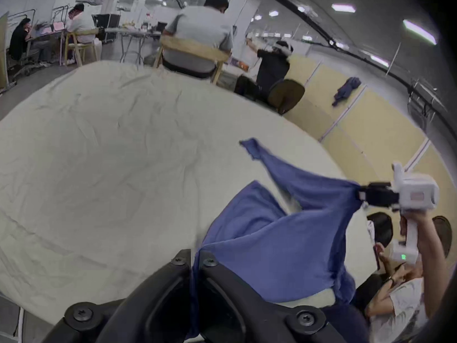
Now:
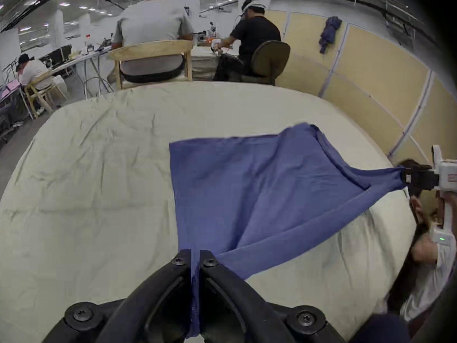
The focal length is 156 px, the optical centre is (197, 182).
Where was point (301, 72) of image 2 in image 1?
[308, 116]
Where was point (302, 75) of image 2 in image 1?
[308, 119]
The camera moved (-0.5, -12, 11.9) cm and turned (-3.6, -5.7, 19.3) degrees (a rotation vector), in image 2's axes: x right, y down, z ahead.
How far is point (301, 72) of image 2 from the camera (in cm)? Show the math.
In image 1: (308, 116)
Lens distortion: too large to triangulate
Depth ≈ 132.6 cm
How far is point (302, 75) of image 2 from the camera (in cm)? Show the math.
In image 1: (308, 119)
Lens distortion: too large to triangulate
Depth ≈ 132.7 cm
